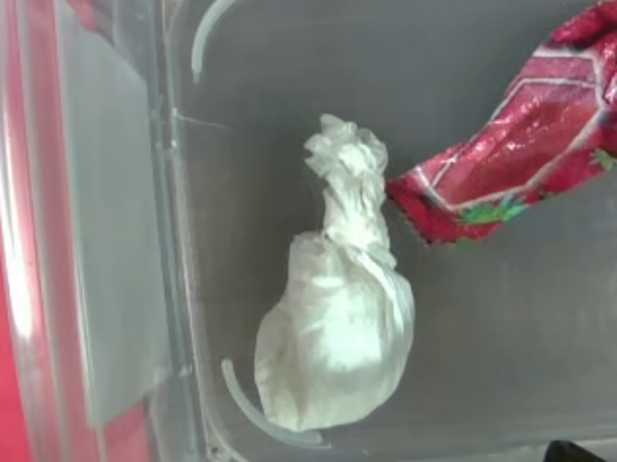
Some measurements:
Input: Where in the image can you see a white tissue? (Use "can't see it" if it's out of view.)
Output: (x=335, y=306)
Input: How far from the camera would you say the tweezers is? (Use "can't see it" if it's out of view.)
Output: can't see it
